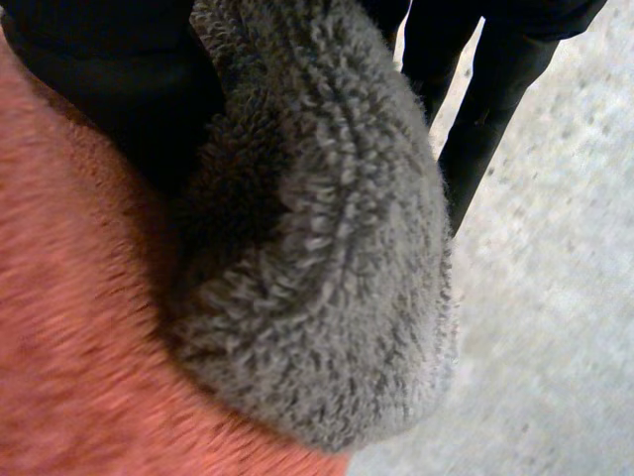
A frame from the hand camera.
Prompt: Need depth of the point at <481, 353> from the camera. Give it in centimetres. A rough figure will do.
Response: 48 centimeters

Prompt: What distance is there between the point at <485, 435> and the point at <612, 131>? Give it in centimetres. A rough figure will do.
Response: 42 centimeters

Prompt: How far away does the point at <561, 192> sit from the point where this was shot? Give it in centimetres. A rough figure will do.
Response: 50 centimeters

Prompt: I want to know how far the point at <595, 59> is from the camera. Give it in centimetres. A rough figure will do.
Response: 51 centimeters

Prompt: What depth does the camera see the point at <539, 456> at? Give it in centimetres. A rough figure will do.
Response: 47 centimeters

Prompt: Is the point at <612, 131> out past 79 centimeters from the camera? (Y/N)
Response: N

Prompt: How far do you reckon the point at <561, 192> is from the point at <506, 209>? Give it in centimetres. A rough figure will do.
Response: 7 centimeters

